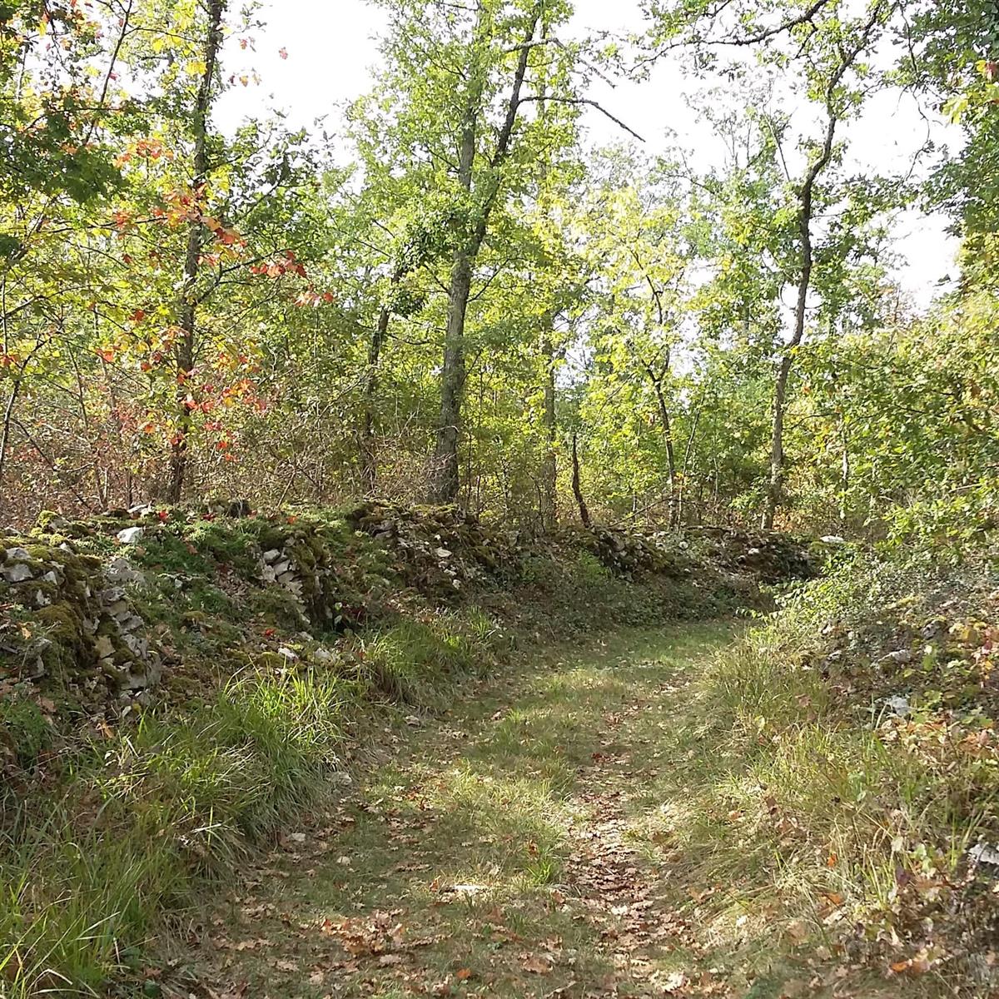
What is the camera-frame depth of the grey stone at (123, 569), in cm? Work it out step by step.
Opposite edges: (106, 571), (143, 575)
Physical span across the line of sight ≈ 30.4 cm
Span in pixels = √((143 - 106)² + (575 - 571)²) = 37 px
Focal length ≈ 710 px
Distance = focal length · physical span / span in pixels = 710 · 30.4 / 37 = 583.4 cm
